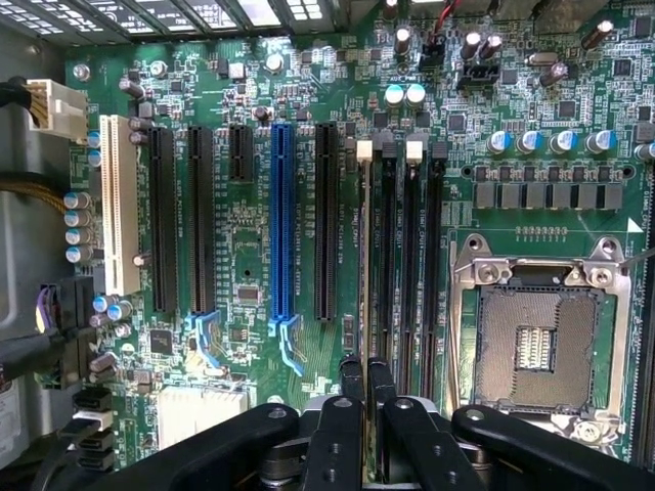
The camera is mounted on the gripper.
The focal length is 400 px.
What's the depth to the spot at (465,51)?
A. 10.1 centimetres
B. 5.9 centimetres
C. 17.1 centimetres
C. 17.1 centimetres
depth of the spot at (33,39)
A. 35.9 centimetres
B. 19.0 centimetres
B. 19.0 centimetres
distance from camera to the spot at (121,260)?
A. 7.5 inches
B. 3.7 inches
A. 7.5 inches
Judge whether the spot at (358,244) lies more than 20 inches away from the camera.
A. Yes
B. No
B. No
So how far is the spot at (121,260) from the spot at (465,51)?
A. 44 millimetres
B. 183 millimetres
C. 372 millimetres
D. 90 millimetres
B. 183 millimetres
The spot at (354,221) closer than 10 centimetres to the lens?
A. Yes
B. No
B. No
